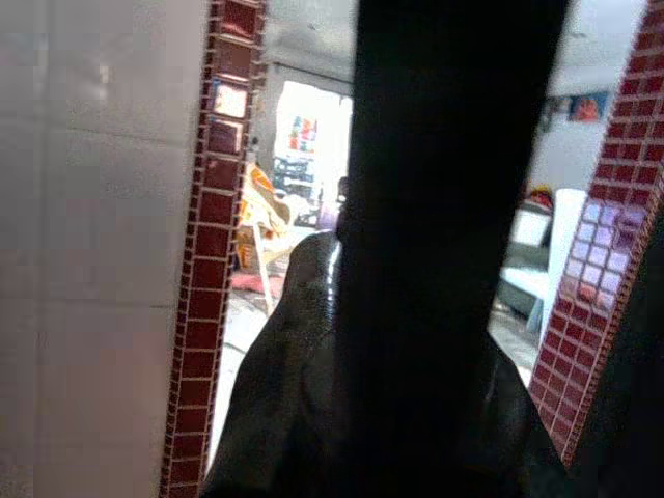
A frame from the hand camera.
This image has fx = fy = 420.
So how far away from us is the point at (155, 25) in this picture (cm)? Reply in plain English. Answer: The distance between the lens and the point at (155, 25) is 53.0 cm.
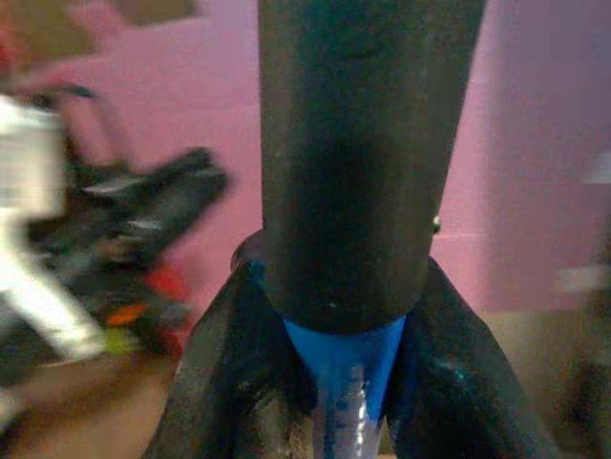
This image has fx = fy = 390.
So how far away from us is the point at (346, 426) in this picture (cm)? Reply in plain English. Answer: The distance between the lens and the point at (346, 426) is 7.1 cm.
